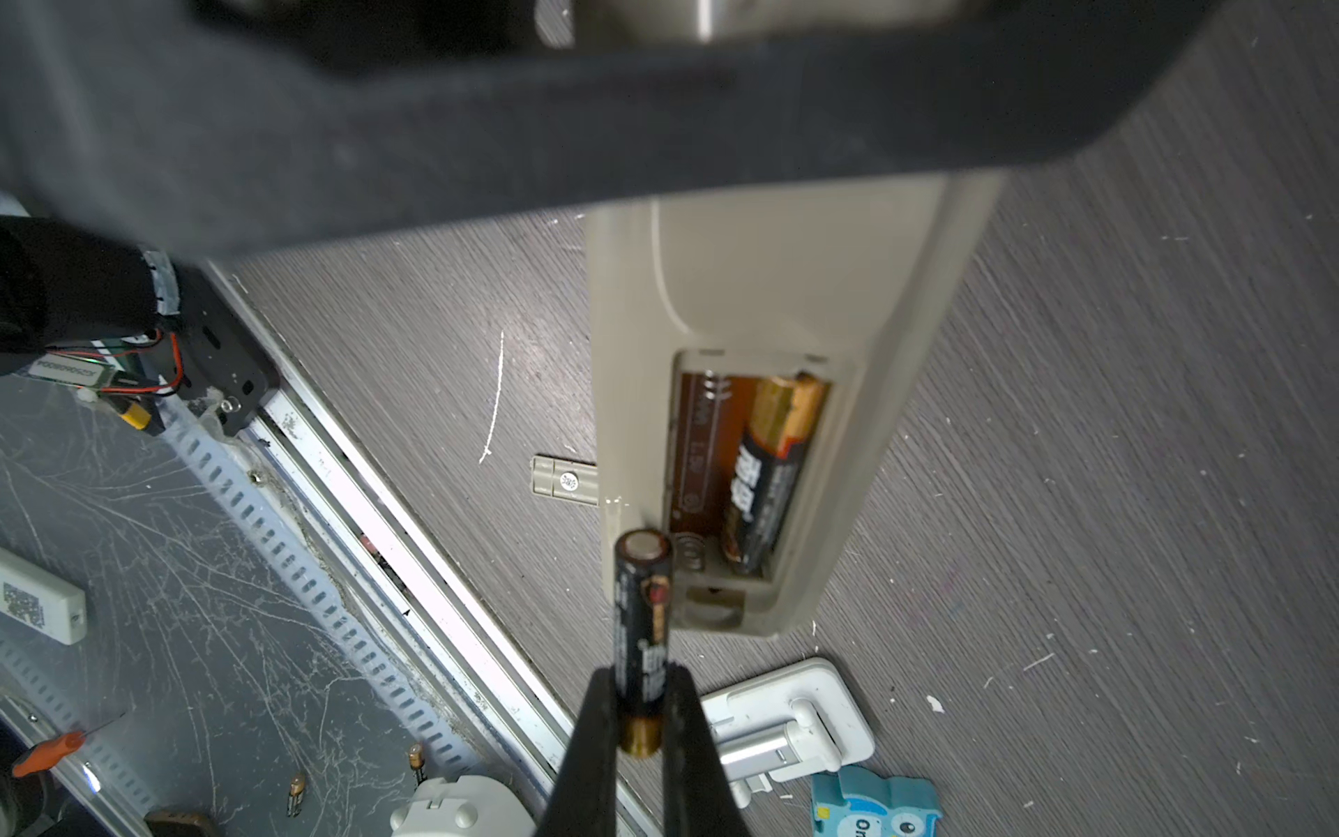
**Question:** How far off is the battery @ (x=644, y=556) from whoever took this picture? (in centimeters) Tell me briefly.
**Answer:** The estimated depth of the battery @ (x=644, y=556) from the camera is 7.9 centimeters.

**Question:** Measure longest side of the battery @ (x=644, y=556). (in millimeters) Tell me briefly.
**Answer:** At full length, the battery @ (x=644, y=556) measures close to 42 millimeters.

